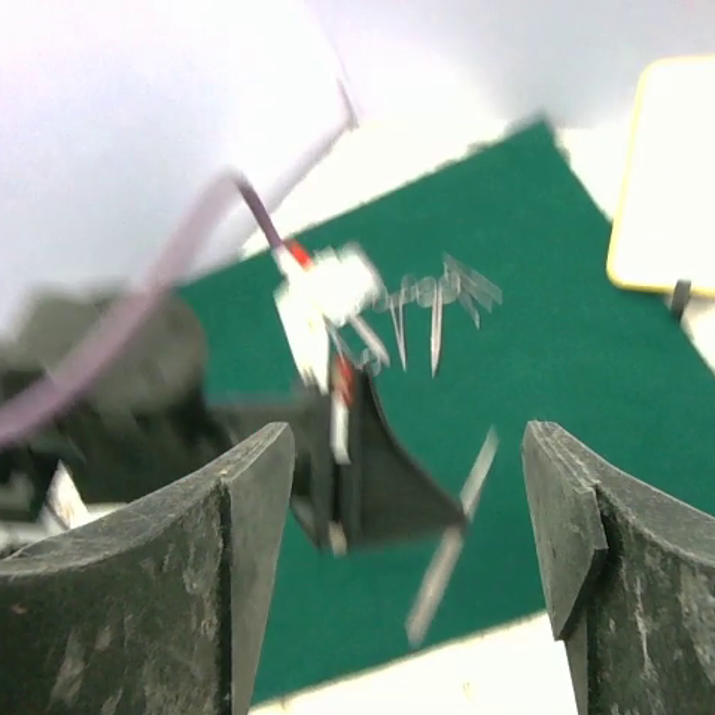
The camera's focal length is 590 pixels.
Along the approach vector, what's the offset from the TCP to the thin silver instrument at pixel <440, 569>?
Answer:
0.099 m or so.
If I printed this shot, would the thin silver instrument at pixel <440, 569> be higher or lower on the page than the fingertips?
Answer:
In the shot, the thin silver instrument at pixel <440, 569> appears lower than the fingertips.
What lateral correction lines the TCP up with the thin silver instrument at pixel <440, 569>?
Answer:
Just about 0.013 m to the right.
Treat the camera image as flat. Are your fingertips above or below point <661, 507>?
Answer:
In the camera image, the fingertips are above point <661, 507>.
